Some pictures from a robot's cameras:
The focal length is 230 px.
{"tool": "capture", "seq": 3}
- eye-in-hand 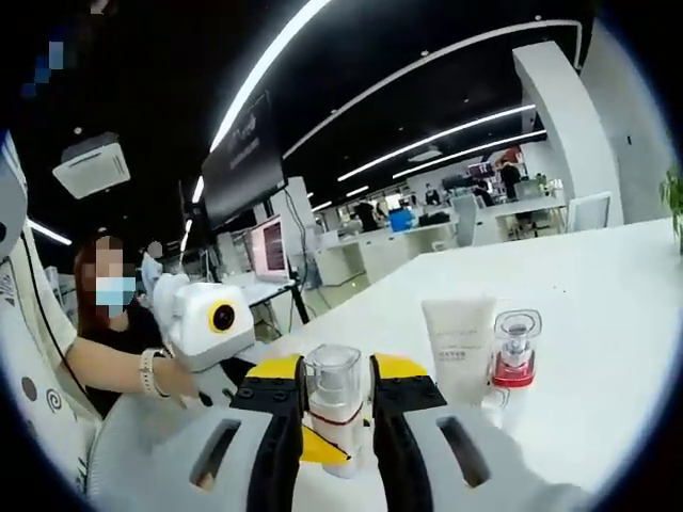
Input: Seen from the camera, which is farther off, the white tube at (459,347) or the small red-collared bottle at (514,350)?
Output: The white tube.
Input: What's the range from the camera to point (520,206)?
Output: Approximately 6.3 feet.
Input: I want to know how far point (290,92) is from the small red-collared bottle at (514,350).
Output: Approximately 10.2 feet.
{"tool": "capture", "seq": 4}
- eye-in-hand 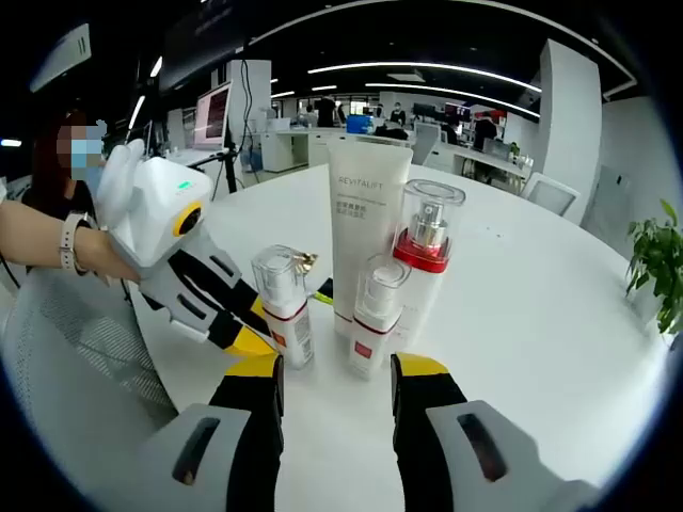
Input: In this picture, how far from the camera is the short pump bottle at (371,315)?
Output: Approximately 0.5 feet.
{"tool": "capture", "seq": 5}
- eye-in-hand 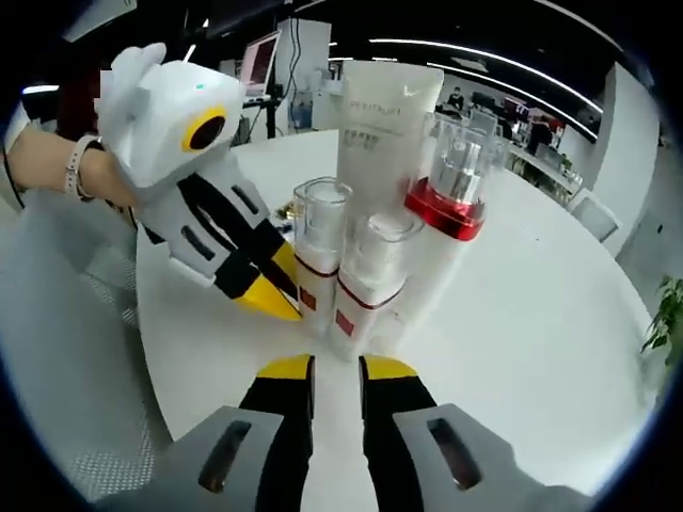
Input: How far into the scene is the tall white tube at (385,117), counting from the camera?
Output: Approximately 0.3 feet.
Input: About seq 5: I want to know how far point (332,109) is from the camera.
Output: Approximately 10.1 feet.
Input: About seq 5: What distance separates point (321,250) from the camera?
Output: Approximately 0.4 feet.
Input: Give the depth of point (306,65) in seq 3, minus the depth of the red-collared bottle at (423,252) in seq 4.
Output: 5.5 feet.
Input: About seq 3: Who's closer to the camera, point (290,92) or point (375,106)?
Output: Point (290,92).
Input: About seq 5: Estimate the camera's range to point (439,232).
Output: Approximately 0.3 feet.
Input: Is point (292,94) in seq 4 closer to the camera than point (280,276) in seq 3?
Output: No.
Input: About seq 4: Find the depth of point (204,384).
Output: Approximately 0.6 feet.
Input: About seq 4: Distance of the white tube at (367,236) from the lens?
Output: Approximately 0.5 feet.
